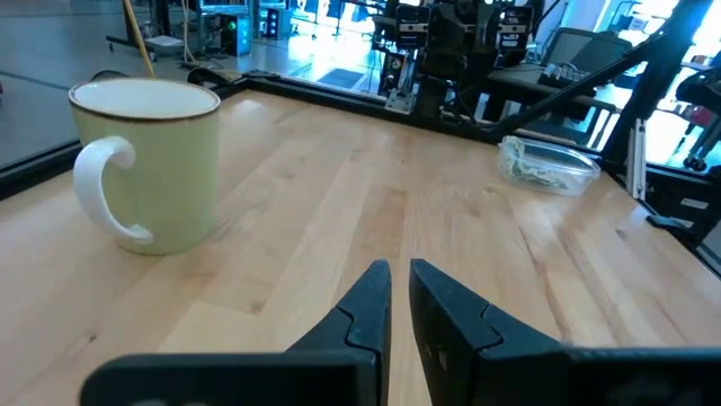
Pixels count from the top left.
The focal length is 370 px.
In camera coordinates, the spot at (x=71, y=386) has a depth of 20.4 cm.
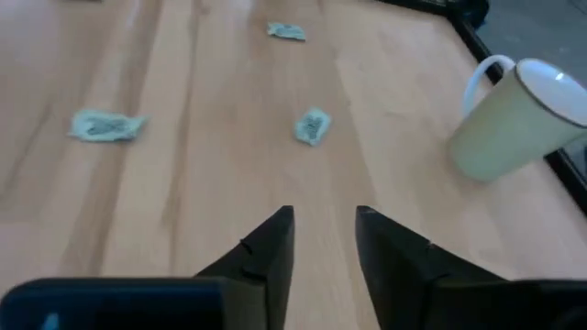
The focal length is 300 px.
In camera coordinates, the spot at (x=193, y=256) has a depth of 22.4 cm.
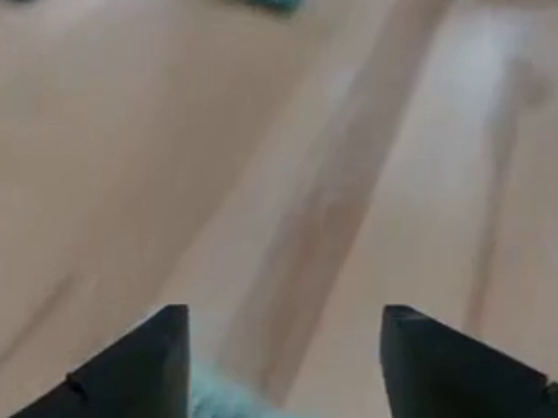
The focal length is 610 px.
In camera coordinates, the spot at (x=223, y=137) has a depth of 22.2 cm.
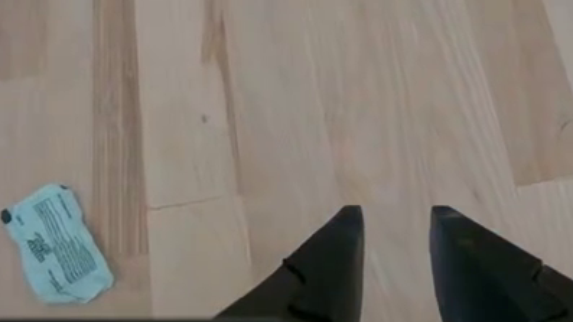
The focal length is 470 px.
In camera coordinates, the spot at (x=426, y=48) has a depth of 25.0 cm.
